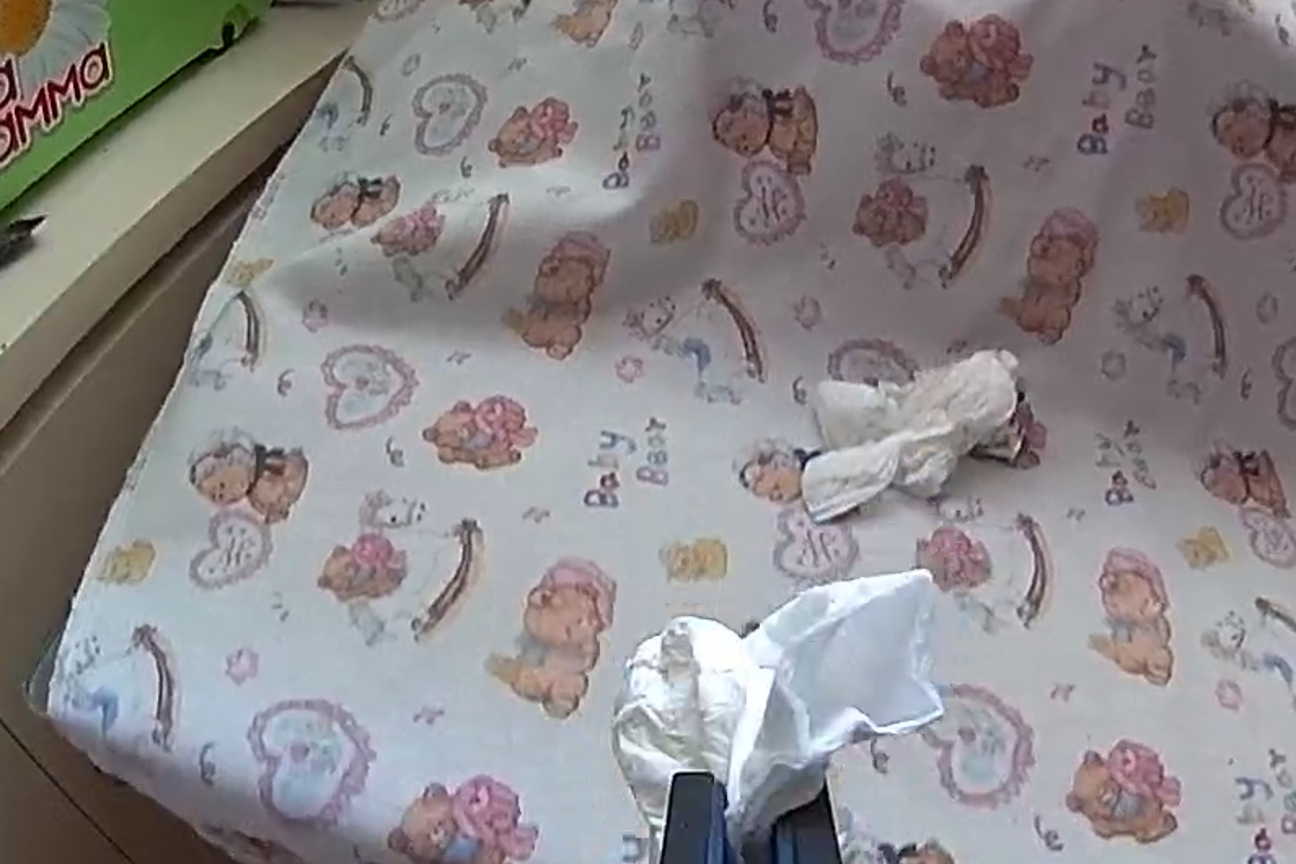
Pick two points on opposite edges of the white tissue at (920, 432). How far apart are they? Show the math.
Real size ≈ 5.9 cm
Edges: (825, 451), (1012, 415)
Size in the image = √((1012 - 825)² + (451 - 415)²) = 190 px
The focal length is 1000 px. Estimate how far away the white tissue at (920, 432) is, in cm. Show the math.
Depth = focal length · real size / size in the image = 1000 · 5.9 / 190 = 31.1 cm
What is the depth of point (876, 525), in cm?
29.2
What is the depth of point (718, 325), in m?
0.328
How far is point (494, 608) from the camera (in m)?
0.257
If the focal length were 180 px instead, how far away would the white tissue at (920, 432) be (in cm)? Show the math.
Depth = focal length · real size / size in the image = 180 · 5.9 / 190 = 5.6 cm
